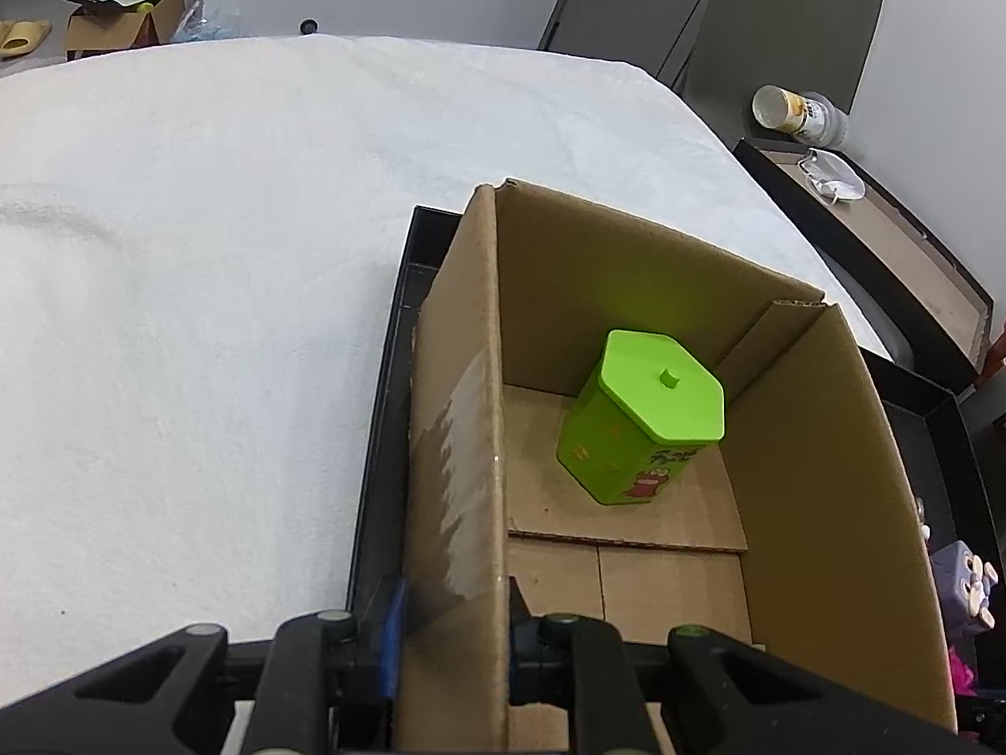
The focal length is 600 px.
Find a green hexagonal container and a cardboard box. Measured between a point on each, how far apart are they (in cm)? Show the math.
Green hexagonal container: pixel (652, 407), depth ≈ 19.9 cm
Cardboard box: pixel (89, 33), depth ≈ 86.4 cm
Gap in the image plane ≈ 122.1 cm
Depth gap = 86.4 - 19.9 = 66.5 cm
Total distance = √(gap in the image plane² + depth gap²) = √(122.1² + 66.5²) = 139.0 cm
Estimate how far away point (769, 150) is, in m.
0.570
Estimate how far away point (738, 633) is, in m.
0.215
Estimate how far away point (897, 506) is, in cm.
16.2
